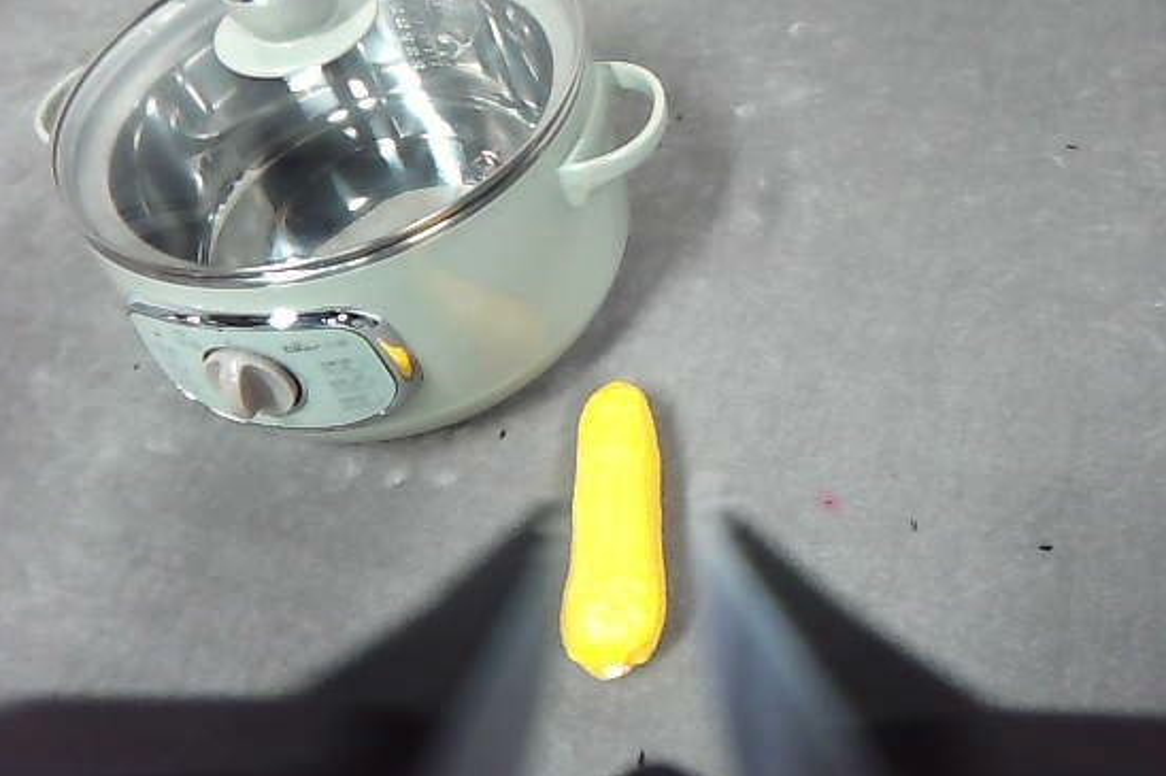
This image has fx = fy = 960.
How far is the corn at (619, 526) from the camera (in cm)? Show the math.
True span ≈ 13.1 cm
Edges: (609, 679), (629, 382)
Span in pixels = √((629 − 609)² + (679 − 382)²) = 298 px
Distance from the camera = focal length × true span ÷ span in pixels = 960 × 13.1 ÷ 298 = 42.2 cm
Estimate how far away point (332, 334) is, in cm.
37.7
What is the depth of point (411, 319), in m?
0.389
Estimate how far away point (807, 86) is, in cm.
59.2
